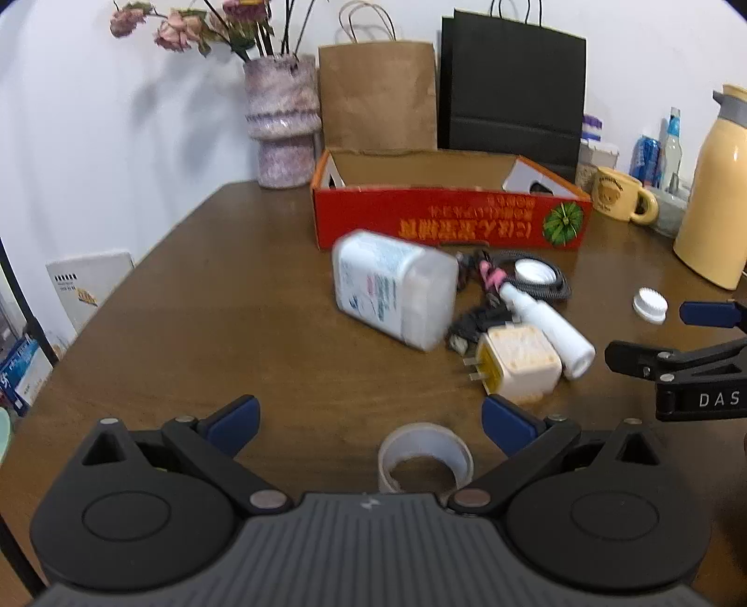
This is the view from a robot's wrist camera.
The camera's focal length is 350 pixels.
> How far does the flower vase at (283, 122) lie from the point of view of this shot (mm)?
Looks like 496mm.
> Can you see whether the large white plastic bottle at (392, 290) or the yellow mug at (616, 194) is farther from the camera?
The yellow mug is further.
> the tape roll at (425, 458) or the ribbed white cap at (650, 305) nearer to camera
The tape roll is in front.
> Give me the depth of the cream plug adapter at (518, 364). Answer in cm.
18.9cm, roughly.
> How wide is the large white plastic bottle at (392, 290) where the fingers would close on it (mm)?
Around 92mm, I'd say.
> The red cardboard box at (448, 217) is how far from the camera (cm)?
Estimated at 35.5cm.
